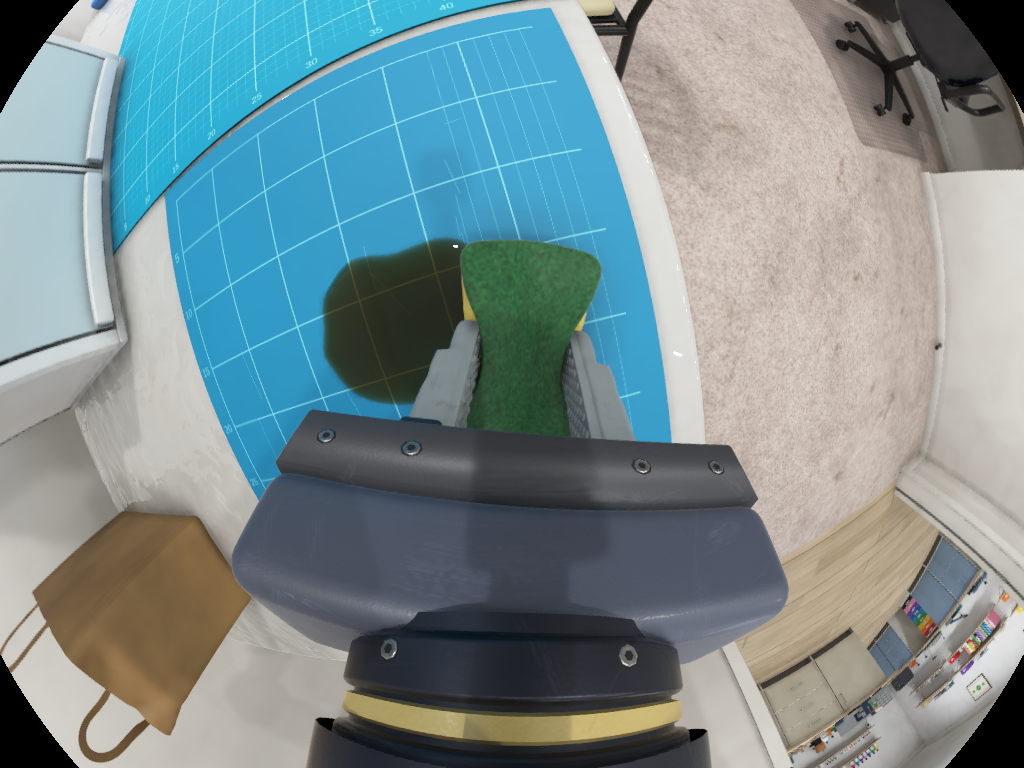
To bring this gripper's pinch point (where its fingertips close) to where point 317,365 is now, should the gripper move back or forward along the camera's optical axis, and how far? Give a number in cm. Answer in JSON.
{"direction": "forward", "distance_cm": 3.9}

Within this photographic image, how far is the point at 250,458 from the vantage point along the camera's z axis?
224 mm

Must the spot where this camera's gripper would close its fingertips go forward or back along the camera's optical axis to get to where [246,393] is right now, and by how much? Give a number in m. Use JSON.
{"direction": "forward", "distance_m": 0.046}

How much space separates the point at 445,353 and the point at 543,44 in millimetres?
204

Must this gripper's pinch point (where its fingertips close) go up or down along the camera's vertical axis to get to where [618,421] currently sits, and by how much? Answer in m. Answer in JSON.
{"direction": "down", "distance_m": 0.031}

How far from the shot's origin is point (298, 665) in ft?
1.866

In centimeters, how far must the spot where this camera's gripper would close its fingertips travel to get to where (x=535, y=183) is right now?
9.3

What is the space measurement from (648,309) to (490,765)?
0.207 metres

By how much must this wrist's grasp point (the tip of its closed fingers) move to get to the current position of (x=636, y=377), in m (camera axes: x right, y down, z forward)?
(0.071, 0.015, 0.041)

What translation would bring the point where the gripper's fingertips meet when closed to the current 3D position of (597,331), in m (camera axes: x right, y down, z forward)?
(0.044, -0.011, 0.033)

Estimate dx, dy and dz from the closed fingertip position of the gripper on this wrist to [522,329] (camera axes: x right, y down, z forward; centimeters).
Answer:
(0.0, -0.5, -1.3)

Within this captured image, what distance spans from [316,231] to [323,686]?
109.1 centimetres

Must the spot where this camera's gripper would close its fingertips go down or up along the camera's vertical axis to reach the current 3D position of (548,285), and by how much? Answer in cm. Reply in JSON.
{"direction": "up", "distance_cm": 2.3}

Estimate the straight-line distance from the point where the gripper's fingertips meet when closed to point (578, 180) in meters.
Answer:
0.101

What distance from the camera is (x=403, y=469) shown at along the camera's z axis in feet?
0.218

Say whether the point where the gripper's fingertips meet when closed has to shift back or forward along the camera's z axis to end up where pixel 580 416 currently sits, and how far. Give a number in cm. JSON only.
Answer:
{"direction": "back", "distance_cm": 4.9}

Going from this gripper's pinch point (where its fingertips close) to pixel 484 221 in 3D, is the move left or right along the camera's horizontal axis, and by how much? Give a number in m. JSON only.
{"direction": "left", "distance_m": 0.020}

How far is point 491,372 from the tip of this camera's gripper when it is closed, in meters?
0.023

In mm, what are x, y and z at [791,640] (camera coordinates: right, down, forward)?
(2213, 2031, 1578)

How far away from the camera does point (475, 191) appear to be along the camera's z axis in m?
0.173
